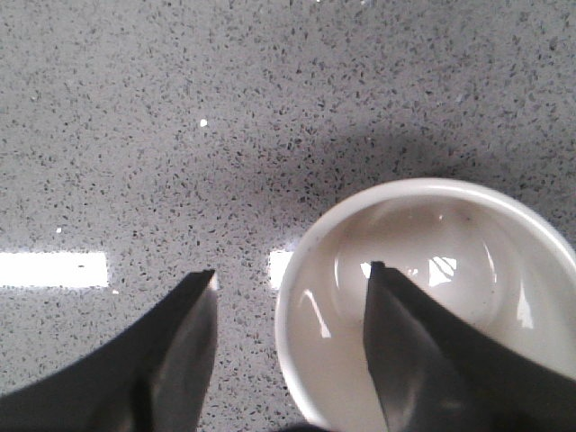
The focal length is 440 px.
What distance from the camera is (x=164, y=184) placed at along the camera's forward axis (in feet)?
0.80

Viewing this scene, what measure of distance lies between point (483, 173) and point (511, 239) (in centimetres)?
3.8

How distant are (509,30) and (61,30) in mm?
237

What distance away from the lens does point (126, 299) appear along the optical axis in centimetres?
25.4

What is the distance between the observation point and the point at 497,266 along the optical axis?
0.20 metres

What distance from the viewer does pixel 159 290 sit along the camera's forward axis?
24.9 centimetres

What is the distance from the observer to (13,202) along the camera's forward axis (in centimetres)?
26.7

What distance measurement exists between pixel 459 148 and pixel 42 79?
0.764ft

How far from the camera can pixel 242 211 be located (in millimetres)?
236

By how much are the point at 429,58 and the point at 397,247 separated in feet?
0.30

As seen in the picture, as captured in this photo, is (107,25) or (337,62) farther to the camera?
(107,25)

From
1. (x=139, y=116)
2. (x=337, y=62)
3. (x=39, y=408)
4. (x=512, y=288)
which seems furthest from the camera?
(x=139, y=116)

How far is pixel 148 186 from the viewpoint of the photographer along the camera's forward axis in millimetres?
247

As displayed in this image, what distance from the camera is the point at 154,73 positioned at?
0.796 feet

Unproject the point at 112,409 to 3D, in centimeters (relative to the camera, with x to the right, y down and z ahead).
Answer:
(-2.5, 3.0, 6.2)

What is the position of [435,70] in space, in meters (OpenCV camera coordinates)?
(0.070, -0.060, 0.212)

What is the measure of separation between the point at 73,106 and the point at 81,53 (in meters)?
0.03

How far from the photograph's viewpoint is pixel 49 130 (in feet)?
0.85

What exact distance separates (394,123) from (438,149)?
0.96 inches

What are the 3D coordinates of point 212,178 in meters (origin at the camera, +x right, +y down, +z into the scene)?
(-0.041, -0.009, 0.239)

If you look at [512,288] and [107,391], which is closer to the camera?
[107,391]

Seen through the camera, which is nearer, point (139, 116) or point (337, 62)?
point (337, 62)

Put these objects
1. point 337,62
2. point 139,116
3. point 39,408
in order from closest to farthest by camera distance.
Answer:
point 39,408
point 337,62
point 139,116
